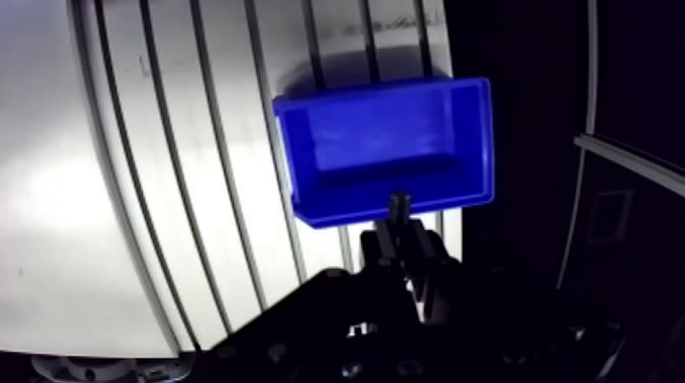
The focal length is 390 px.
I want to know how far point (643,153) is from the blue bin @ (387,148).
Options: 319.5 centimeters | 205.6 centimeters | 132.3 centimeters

132.3 centimeters

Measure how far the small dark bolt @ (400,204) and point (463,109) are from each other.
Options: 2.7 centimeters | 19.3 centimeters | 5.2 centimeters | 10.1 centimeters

19.3 centimeters

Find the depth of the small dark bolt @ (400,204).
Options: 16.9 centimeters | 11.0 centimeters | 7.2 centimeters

16.9 centimeters

